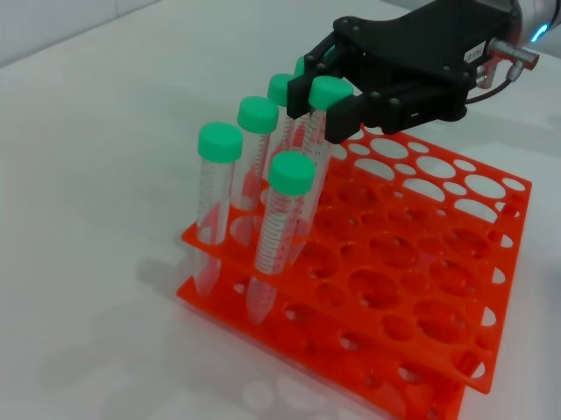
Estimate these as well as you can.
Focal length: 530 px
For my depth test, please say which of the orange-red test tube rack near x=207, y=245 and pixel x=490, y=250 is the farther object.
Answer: Pixel x=490, y=250.
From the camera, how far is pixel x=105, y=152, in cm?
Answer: About 40.6 centimetres.
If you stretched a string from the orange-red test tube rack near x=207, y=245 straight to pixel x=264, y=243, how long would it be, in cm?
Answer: About 3.4 centimetres.
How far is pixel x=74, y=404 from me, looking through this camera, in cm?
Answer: About 25.9 centimetres.
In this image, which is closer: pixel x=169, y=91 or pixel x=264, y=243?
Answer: Pixel x=264, y=243.
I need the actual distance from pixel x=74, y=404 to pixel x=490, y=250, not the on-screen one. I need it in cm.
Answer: About 24.8 centimetres.
